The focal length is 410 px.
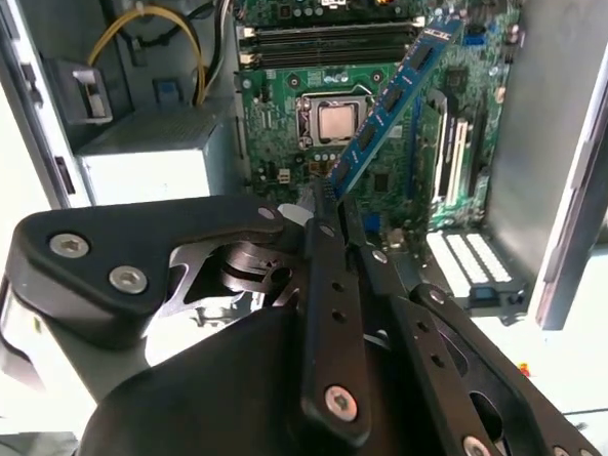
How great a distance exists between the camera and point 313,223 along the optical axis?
0.129 m

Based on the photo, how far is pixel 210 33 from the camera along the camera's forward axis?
355 millimetres

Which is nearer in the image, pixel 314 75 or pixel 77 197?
pixel 77 197

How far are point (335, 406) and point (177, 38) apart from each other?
0.375 m

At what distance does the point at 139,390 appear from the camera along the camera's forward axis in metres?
0.060

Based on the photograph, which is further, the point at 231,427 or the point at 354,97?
the point at 354,97

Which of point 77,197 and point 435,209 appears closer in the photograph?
point 77,197

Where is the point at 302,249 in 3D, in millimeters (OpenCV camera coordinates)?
(0, 6, 114)

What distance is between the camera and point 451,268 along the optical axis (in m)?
0.387

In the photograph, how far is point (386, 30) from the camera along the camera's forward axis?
341mm

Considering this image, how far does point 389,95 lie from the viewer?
15.7cm

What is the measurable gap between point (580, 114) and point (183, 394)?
1.033 feet

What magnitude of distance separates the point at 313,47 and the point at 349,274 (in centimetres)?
29.8

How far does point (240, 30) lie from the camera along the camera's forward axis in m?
0.343

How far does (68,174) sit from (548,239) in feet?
1.154

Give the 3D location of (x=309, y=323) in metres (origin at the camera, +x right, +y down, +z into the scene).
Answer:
(0.001, 0.019, 0.080)

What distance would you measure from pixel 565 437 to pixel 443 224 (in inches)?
14.93

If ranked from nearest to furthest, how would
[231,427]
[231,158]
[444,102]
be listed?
[231,427] < [444,102] < [231,158]

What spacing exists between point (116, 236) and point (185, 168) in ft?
0.621

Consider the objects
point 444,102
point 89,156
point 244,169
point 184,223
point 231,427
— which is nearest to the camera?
point 231,427

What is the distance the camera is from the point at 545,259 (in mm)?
290

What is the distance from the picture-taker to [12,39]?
21.4 cm

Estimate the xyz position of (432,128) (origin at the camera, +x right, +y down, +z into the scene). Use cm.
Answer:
(10.5, -8.2, 33.6)
